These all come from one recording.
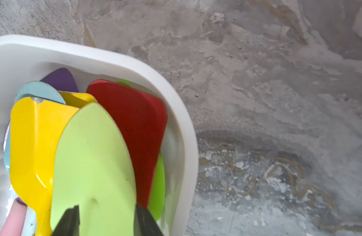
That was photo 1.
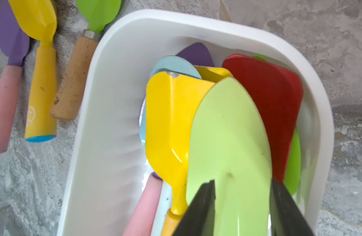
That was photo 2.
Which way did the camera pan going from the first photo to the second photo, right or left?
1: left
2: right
1

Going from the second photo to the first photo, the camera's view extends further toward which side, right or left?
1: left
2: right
2

